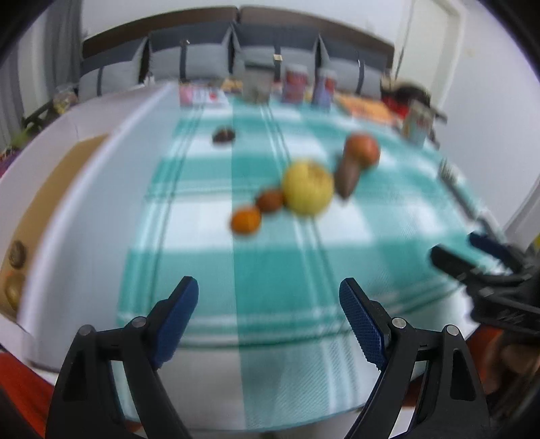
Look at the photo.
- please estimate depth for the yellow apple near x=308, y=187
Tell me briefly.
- From the lens, the yellow apple near x=308, y=187 is about 21.5 cm away.
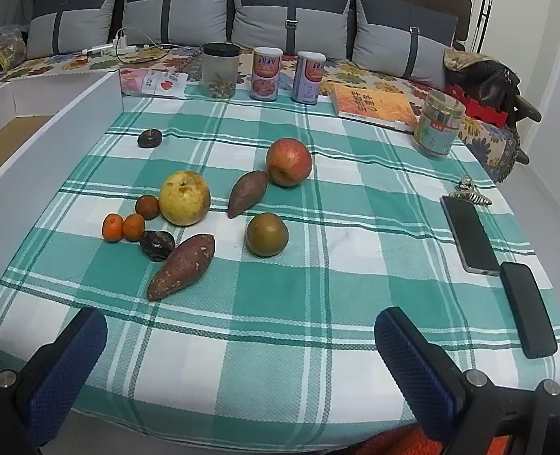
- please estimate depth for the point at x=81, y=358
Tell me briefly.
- From the lens, the point at x=81, y=358 is about 8.2 cm away.
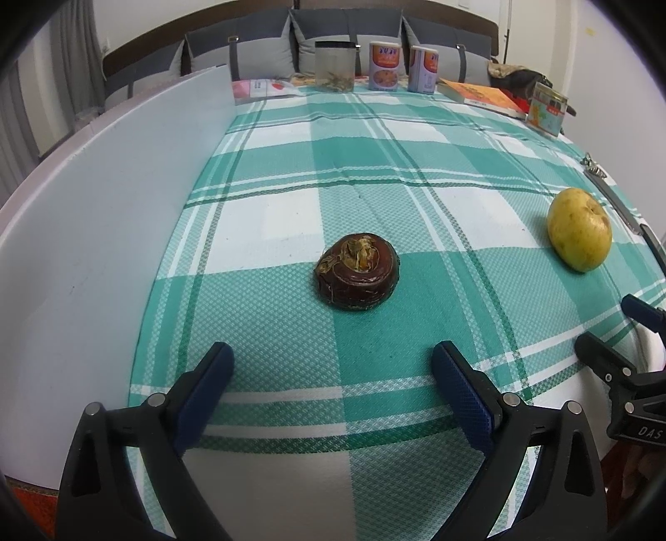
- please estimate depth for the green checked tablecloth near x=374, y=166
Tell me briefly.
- From the lens, the green checked tablecloth near x=374, y=166 is about 21.4 cm away.
